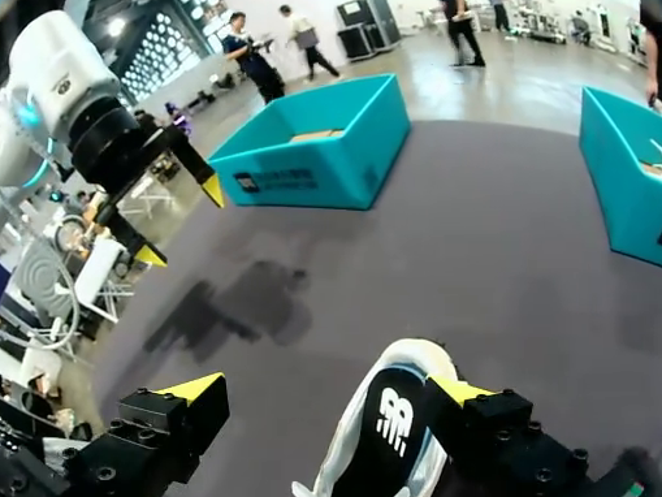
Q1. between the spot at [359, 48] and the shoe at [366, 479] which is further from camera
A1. The spot at [359, 48].

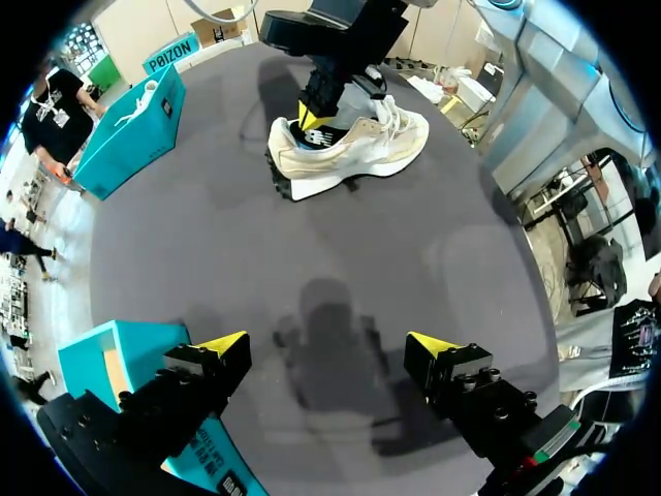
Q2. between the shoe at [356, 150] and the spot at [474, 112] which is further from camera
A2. The spot at [474, 112].

